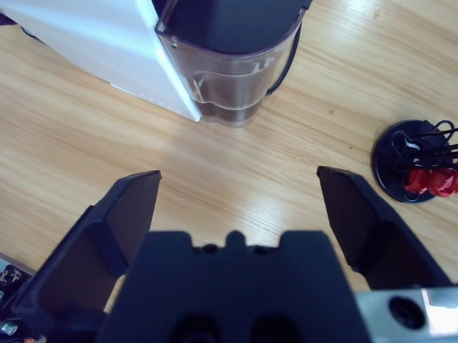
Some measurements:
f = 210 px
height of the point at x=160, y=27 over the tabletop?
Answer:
It's 16.9 cm up.
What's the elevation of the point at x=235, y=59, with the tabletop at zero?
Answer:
Its height is 16.5 cm.
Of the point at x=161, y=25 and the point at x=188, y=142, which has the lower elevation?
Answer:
It's the point at x=188, y=142.
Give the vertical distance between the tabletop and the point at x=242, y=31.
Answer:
Its height is 16.9 cm.
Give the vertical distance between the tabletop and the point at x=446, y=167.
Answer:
It's 7.4 cm up.
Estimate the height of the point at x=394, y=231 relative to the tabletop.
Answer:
Its height is 20.9 cm.
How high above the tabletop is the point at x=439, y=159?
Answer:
Its height is 6.3 cm.
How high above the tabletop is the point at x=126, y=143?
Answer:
It's 0.0 cm up.
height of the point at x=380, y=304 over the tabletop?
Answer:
It's 23.5 cm up.
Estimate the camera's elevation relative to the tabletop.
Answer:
It's 28.2 cm up.
